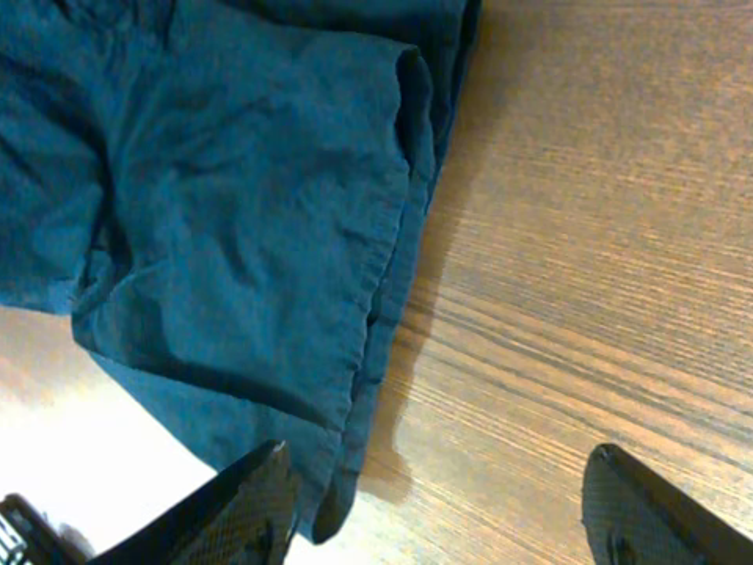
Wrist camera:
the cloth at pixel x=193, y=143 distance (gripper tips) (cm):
31.0
